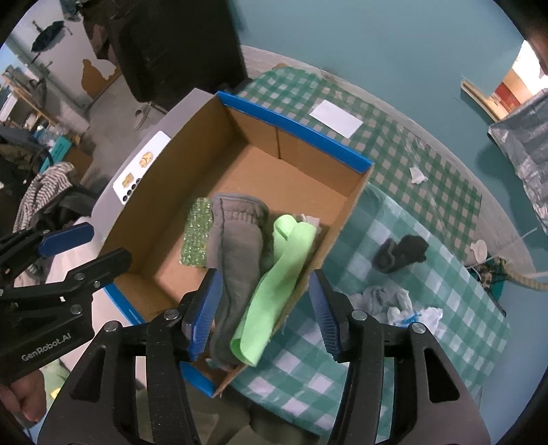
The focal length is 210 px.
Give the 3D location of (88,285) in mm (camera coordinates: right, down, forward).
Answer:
(-102, 37, 87)

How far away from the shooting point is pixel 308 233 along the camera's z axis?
9.37 inches

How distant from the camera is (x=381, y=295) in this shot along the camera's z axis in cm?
23.4

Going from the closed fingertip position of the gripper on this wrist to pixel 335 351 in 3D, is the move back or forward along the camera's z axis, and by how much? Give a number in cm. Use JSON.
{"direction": "back", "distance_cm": 6.0}

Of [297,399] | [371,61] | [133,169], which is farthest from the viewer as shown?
[371,61]

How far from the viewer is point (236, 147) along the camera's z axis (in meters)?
0.35

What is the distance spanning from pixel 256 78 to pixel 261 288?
935 mm

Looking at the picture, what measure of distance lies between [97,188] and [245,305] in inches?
67.83

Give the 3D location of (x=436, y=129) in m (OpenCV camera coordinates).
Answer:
(0.664, -0.360, 0.561)

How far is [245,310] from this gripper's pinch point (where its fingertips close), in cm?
8.4

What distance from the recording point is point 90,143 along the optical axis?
143.5 cm

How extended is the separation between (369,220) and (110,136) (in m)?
2.03

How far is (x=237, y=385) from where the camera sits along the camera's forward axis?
257 millimetres

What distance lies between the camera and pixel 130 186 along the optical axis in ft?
1.16

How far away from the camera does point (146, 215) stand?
271mm

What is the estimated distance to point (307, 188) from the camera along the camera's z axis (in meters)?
0.32

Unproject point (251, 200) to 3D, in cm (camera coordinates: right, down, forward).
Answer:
(-1.6, -2.4, 24.2)

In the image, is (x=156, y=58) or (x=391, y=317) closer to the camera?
(x=391, y=317)

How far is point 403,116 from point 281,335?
2.870 feet

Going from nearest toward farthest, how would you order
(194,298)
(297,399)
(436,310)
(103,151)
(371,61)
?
1. (194,298)
2. (436,310)
3. (297,399)
4. (371,61)
5. (103,151)

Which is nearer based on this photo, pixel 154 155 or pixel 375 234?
pixel 375 234

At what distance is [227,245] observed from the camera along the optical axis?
22.3 centimetres

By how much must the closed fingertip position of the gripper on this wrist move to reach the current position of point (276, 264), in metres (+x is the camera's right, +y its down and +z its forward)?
(0.010, 0.008, 0.086)

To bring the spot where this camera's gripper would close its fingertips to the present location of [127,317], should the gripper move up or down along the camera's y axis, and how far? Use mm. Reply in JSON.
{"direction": "down", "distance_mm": 75}

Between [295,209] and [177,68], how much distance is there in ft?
2.91

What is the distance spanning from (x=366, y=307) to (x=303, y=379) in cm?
14.6

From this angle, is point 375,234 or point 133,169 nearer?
point 375,234
